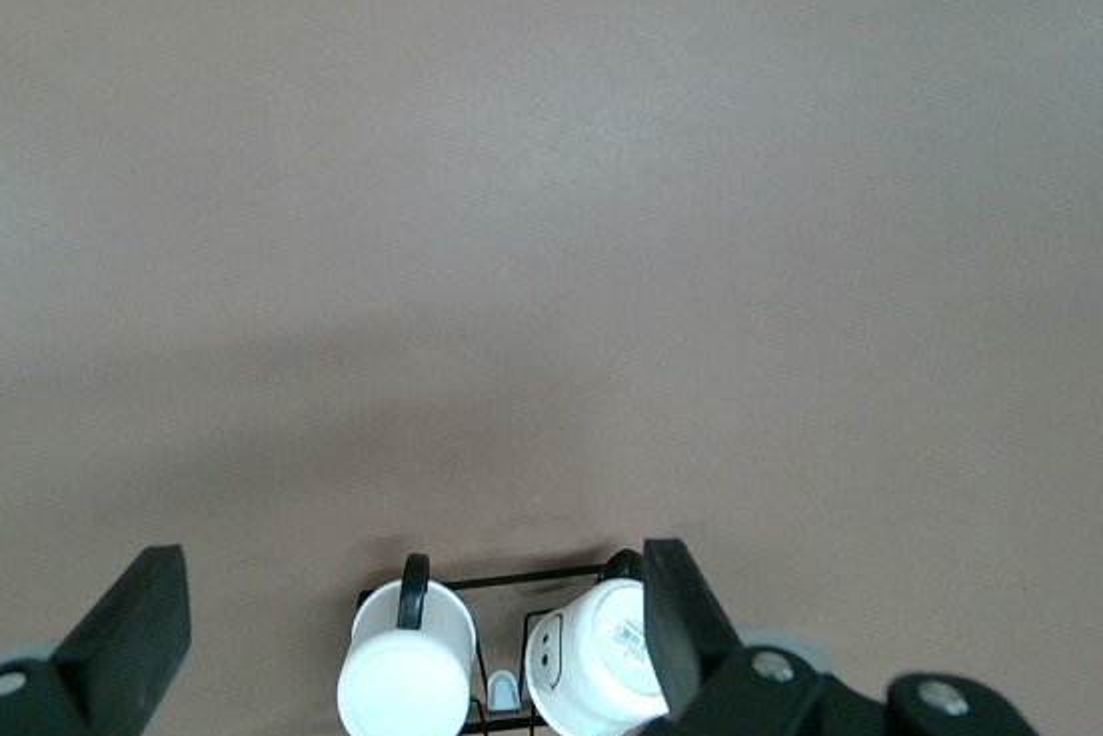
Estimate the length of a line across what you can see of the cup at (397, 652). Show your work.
Physical span ≈ 9.1 cm
Edges: (350, 647), (473, 660)
Apparent span = √((473 − 350)² + (660 − 647)²) = 124 px
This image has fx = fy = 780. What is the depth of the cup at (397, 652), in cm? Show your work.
Depth = focal length × physical span ÷ apparent span = 780 × 9.1 ÷ 124 = 57.2 cm
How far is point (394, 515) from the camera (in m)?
0.65
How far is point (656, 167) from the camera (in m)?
0.61
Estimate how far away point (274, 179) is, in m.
0.61
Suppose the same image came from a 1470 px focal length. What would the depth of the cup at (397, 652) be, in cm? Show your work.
Depth = focal length × physical span ÷ apparent span = 1470 × 9.1 ÷ 124 = 107.9 cm
